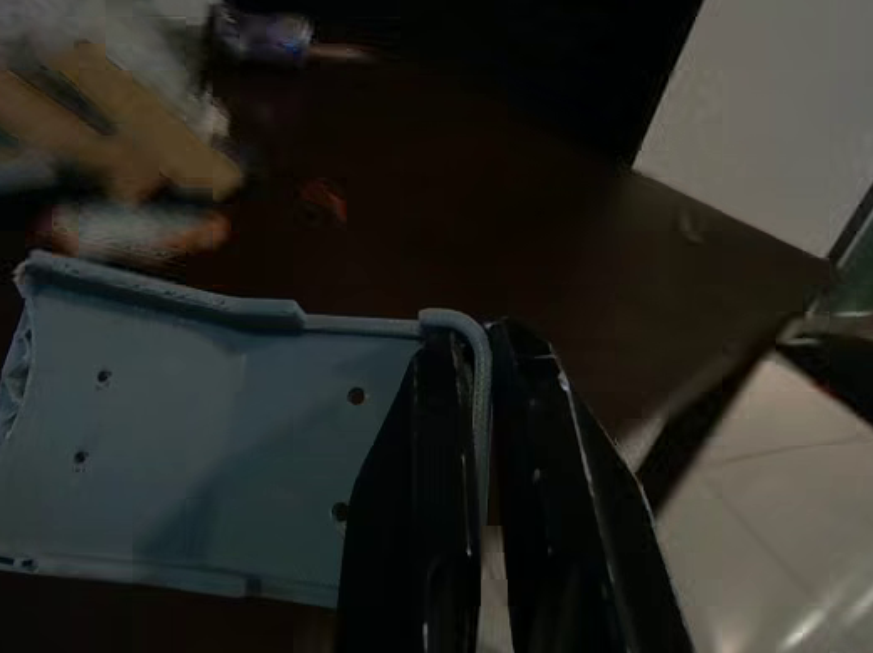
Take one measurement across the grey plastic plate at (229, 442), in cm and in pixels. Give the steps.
True size ≈ 4.8 cm
Endpoints: (208, 591), (250, 301)
Size in the image = √((250 - 208)² + (591 - 301)²) = 293 px
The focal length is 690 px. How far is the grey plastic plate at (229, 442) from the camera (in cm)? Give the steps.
Depth = focal length × true size / size in the image = 690 × 4.8 / 293 = 11.3 cm
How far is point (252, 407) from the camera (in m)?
0.118
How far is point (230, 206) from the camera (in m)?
0.479
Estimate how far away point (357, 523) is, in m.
0.072
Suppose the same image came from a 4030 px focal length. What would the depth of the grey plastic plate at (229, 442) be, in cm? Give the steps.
Depth = focal length × true size / size in the image = 4030 × 4.8 / 293 = 66.0 cm
